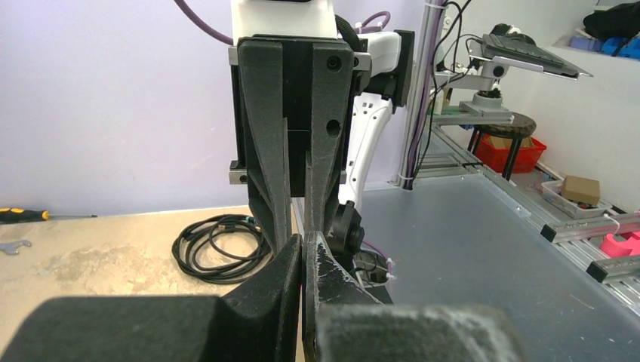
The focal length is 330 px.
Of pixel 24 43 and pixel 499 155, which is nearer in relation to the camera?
pixel 24 43

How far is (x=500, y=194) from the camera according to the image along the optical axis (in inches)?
32.70

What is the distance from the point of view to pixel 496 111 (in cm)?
132.2

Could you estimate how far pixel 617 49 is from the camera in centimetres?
225.2

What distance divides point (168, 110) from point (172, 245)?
10.81 inches

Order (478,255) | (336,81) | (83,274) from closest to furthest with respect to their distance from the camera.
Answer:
(336,81) < (83,274) < (478,255)

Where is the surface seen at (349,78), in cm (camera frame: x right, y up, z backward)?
(1.2, 5.5, -16.9)

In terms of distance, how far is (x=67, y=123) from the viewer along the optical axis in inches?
25.09

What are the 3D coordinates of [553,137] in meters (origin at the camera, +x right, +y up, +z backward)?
(1.903, 0.384, -2.673)

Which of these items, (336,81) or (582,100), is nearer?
(336,81)

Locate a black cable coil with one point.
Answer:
[220, 244]

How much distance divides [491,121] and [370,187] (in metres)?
0.79

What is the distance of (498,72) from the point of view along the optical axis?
74.2 centimetres

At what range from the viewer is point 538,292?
55.2 cm

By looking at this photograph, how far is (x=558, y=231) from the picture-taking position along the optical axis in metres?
0.67

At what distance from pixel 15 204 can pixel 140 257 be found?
14.31 inches

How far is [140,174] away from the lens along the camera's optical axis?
72.0cm

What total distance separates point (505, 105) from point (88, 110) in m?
3.18
